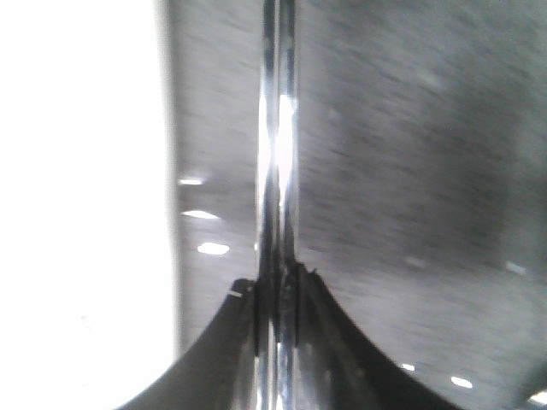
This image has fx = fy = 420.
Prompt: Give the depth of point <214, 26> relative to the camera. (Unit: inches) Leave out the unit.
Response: 6.1

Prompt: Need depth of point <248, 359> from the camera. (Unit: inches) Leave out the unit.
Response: 3.4

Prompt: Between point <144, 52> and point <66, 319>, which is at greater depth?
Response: point <66, 319>

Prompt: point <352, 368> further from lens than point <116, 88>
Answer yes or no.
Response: no

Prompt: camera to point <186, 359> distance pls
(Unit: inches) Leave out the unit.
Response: 3.0

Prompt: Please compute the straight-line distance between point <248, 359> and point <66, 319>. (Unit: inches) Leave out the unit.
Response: 5.2

